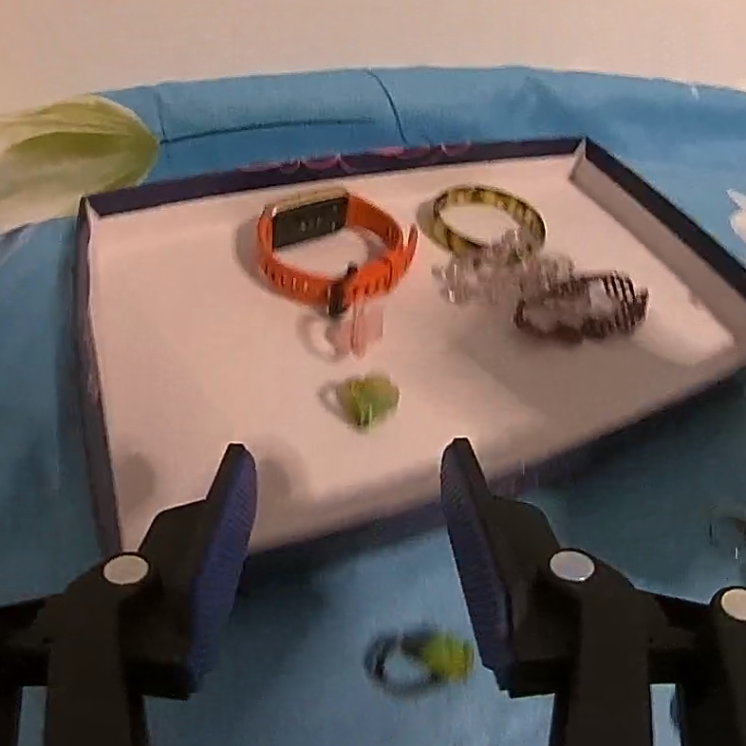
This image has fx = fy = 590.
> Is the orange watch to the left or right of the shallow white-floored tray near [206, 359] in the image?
Right
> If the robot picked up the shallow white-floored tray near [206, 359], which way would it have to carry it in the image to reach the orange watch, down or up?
Up
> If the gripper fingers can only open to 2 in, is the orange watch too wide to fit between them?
Yes
